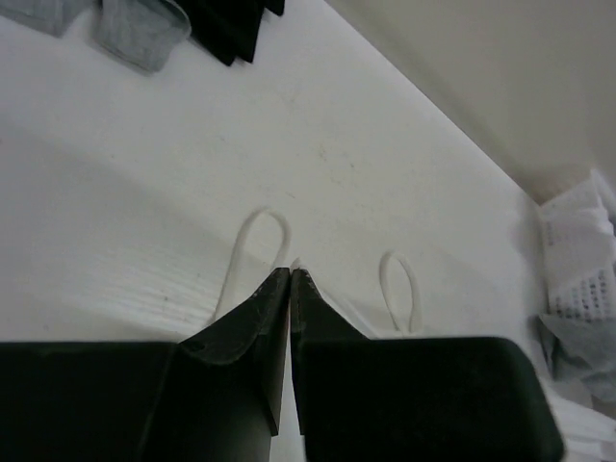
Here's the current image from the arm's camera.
The depth of point x=178, y=305 is twenty-five centimetres.
In this image, the depth of point x=89, y=295 is roughly twenty-two centimetres.
From the lens, point x=26, y=28 is about twenty-three centimetres away.
Checking point x=588, y=368 against point x=382, y=253, the farther from the camera turns out to be point x=588, y=368.
By my estimate, point x=330, y=217 is thirty-six centimetres from the camera.
The Euclidean distance from point x=26, y=28 to point x=588, y=368 measures seventy-four centimetres.
From the viewpoint of this photo, point x=72, y=272 is twenty-two centimetres away.
